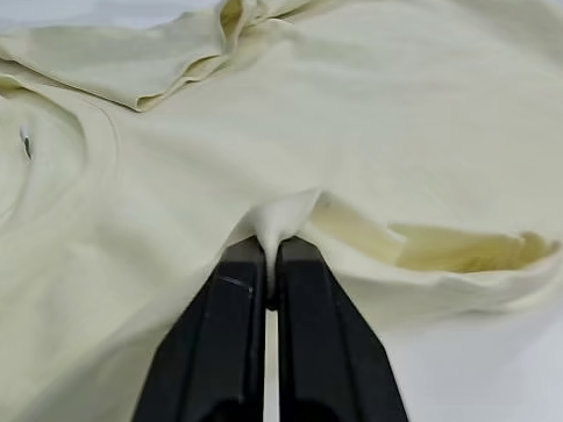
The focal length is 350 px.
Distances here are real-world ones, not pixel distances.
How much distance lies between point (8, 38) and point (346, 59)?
239mm

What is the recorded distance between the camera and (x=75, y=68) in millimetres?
243

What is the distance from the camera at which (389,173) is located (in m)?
0.196

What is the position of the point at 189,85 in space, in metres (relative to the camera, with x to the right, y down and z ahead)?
(-0.065, -0.088, 0.248)

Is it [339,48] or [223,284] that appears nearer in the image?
[223,284]

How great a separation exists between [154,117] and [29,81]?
89mm

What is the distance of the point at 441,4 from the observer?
332mm

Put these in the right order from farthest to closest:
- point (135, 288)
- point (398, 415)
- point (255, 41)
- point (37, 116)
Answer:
point (255, 41) → point (37, 116) → point (135, 288) → point (398, 415)

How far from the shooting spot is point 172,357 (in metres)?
0.060

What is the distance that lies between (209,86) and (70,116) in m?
0.091

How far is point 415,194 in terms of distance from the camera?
0.181 meters

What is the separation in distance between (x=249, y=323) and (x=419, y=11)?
349 millimetres

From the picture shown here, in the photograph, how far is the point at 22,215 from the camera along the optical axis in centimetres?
16.7

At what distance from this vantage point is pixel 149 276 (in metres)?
0.149

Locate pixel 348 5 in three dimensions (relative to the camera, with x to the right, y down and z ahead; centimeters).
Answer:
(6.0, -18.5, 32.5)

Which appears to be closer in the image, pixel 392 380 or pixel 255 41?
pixel 392 380

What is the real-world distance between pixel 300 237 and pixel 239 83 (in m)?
0.186

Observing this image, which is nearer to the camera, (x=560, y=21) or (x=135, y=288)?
(x=135, y=288)

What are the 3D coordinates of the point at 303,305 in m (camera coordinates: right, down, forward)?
(0.004, 0.018, 0.068)

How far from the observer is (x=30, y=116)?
0.214 metres

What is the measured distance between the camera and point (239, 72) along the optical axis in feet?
0.854

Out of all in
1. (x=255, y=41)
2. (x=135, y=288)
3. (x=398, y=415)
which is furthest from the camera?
(x=255, y=41)

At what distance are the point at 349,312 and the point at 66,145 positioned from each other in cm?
19.8
